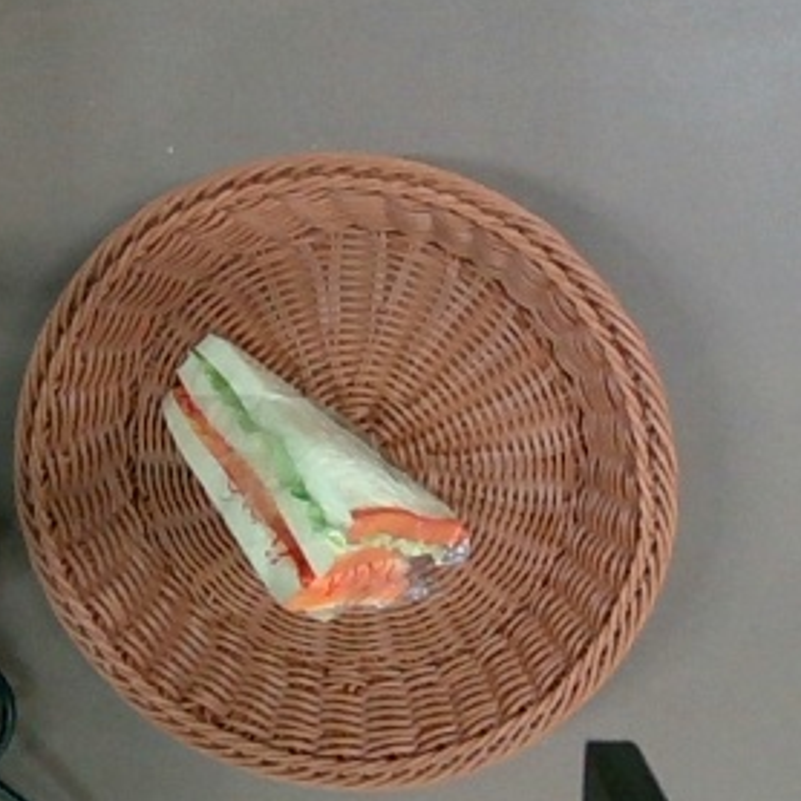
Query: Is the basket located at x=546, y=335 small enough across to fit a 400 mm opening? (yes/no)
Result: yes
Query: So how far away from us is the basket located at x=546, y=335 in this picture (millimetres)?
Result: approx. 503 mm
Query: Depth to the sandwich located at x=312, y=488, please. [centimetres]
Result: approx. 43.8 cm
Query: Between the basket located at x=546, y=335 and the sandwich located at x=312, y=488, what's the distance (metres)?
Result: approx. 0.132 m
